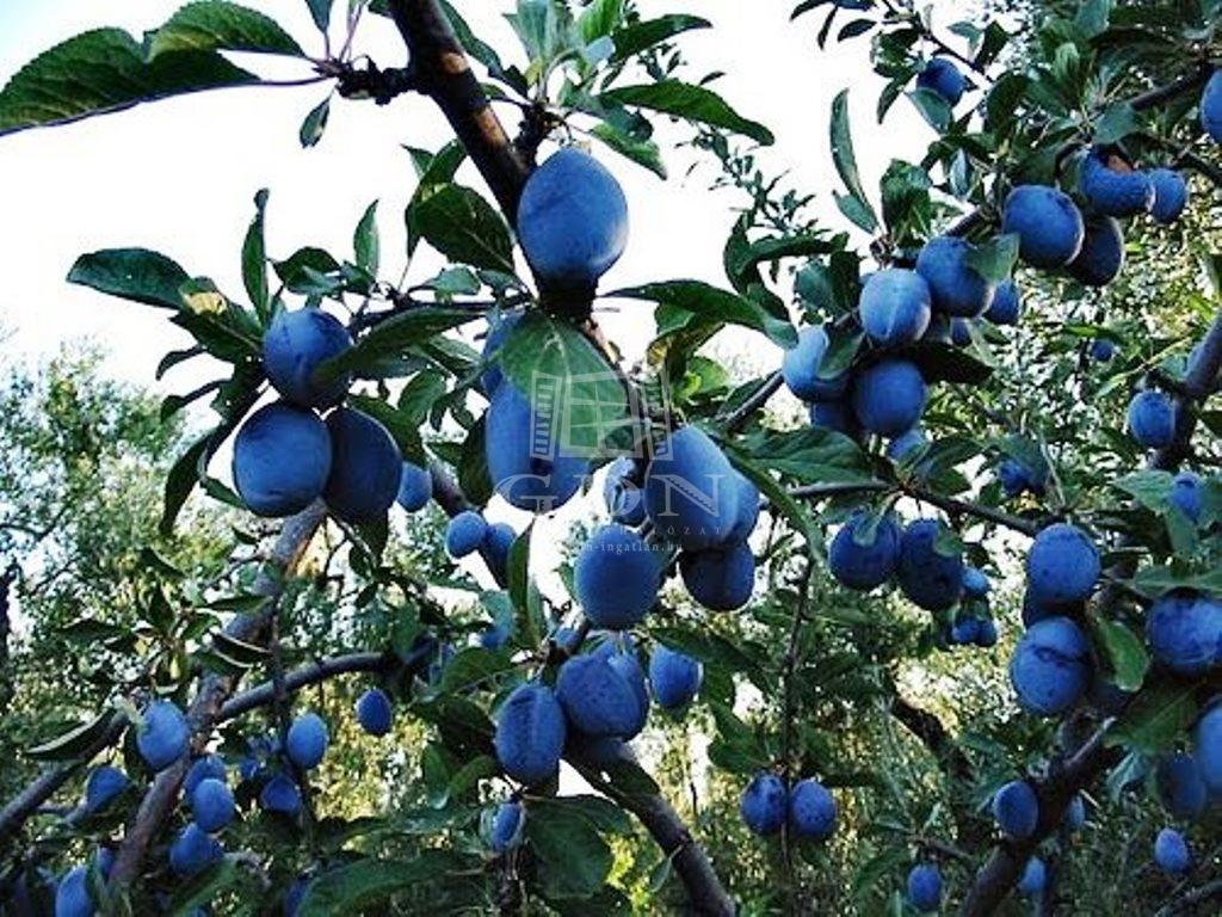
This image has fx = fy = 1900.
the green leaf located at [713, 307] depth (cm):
59
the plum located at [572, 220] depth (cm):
56
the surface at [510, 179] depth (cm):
58
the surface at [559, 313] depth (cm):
57
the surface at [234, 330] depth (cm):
60
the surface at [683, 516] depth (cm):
65
